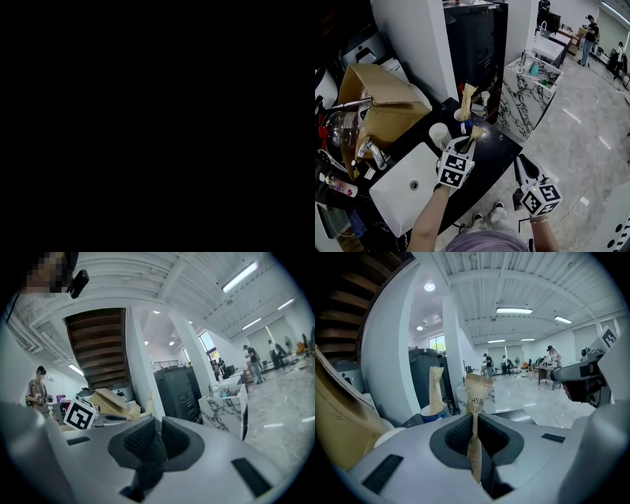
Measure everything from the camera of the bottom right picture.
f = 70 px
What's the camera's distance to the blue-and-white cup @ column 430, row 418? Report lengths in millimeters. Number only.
146
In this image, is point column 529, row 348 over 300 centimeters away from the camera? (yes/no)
Yes
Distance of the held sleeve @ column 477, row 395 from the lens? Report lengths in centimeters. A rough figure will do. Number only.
10
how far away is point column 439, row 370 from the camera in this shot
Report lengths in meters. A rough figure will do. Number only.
0.23
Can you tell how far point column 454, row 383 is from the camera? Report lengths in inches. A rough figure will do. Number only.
51
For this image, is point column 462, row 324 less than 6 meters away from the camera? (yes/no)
Yes
